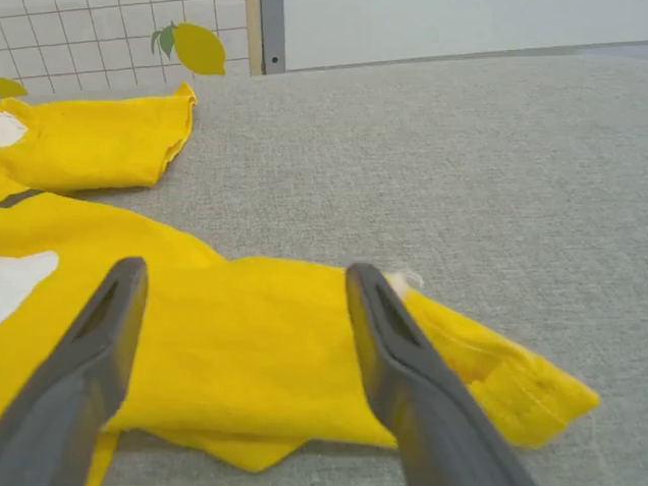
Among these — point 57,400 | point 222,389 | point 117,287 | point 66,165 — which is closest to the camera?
point 57,400

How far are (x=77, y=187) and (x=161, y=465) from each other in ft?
0.430

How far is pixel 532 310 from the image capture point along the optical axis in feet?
0.575

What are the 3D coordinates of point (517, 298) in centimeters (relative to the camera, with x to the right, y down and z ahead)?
(6.2, 1.8, 17.9)

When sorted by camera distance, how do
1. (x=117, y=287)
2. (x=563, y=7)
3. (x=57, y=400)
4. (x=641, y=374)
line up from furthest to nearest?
(x=563, y=7)
(x=641, y=374)
(x=117, y=287)
(x=57, y=400)

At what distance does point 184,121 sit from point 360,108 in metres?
0.097

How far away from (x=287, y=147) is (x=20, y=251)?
13.1cm

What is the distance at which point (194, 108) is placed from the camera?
0.276 m

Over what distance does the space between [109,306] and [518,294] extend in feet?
0.457

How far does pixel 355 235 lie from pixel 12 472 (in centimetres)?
15.0

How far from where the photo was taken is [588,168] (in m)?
0.252

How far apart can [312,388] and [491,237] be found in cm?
10.1

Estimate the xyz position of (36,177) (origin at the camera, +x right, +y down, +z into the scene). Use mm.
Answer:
(-124, -28, 199)

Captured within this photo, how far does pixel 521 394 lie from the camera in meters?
0.139

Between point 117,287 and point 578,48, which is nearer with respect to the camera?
point 117,287

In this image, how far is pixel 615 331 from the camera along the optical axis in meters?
0.174

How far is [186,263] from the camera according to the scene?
0.557 feet

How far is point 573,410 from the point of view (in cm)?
14.0

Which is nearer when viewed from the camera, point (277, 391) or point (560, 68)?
point (277, 391)

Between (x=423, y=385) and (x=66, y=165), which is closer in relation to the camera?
(x=423, y=385)

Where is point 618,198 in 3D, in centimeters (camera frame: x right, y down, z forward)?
(12.2, -1.9, 23.4)

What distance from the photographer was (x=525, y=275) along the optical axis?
18.8 cm

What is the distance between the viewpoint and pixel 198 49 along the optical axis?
775mm
